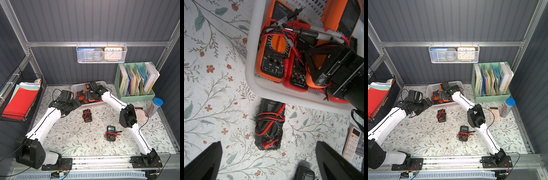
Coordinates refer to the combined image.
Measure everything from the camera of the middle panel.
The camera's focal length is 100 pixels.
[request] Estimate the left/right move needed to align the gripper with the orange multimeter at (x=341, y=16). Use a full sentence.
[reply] With respect to the gripper tips, the lateral displacement of the orange multimeter at (x=341, y=16) is 14.9 centimetres to the right.
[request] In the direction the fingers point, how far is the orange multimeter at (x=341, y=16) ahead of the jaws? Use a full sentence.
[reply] The along-axis distance from the fingertips to the orange multimeter at (x=341, y=16) works out to 17.9 centimetres.
